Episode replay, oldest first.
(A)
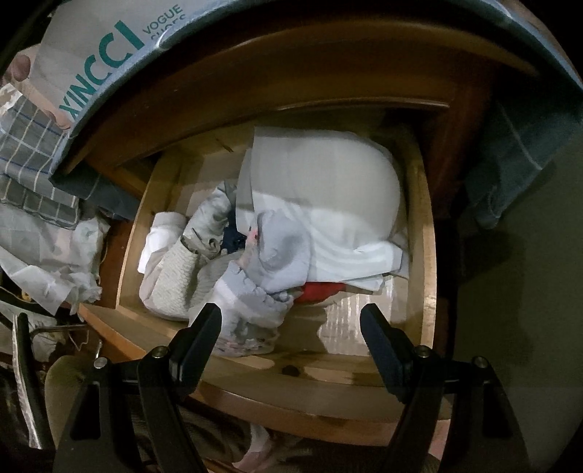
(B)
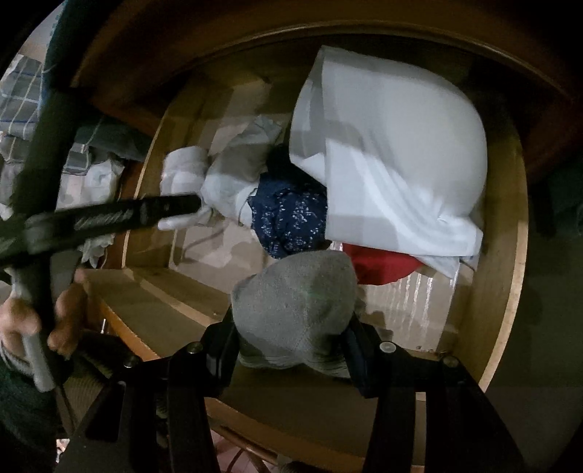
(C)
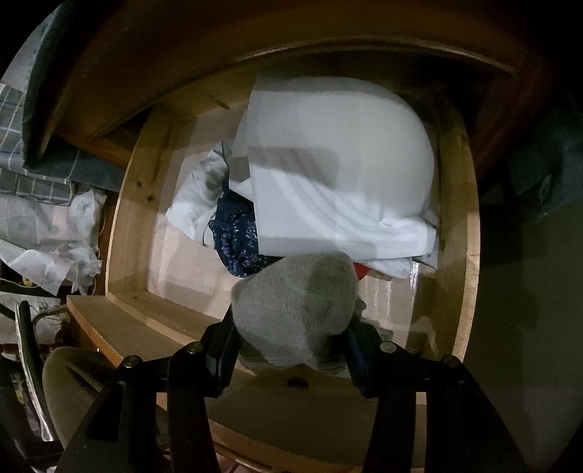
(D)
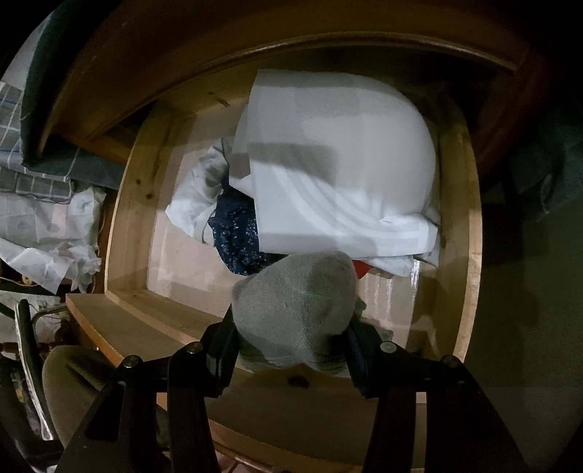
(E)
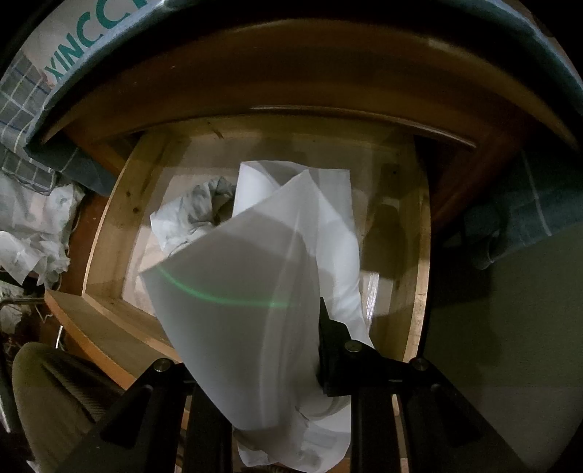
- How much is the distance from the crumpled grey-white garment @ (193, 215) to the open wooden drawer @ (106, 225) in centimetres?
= 13.7
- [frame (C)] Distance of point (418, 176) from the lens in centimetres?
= 12.3
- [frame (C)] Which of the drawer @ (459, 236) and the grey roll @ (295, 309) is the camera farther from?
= drawer
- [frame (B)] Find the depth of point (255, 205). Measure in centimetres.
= 19.3
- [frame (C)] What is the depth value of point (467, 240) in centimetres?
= 10.4
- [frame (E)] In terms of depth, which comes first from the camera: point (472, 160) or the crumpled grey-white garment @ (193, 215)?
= point (472, 160)
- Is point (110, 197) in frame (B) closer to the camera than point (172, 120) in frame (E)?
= No.
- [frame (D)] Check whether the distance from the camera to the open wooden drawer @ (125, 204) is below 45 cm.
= Yes.
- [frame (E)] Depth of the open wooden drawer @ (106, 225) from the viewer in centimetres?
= 21.7
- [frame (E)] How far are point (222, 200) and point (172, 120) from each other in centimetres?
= 11.2
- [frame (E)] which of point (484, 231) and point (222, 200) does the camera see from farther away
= point (222, 200)
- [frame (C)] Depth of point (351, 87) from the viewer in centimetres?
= 10.4
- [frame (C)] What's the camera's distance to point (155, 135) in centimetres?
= 24.6
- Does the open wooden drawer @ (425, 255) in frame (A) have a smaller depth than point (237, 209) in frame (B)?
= Yes.
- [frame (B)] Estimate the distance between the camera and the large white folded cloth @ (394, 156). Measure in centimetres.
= 9.7
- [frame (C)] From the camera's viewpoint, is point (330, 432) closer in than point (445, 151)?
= Yes.
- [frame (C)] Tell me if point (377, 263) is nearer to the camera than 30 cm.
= Yes.
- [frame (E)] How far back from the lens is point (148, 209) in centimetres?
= 28.3
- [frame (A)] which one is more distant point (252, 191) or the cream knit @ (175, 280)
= cream knit @ (175, 280)
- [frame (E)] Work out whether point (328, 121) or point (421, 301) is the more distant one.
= point (328, 121)
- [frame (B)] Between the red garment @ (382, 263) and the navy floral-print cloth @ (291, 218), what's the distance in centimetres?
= 7.6
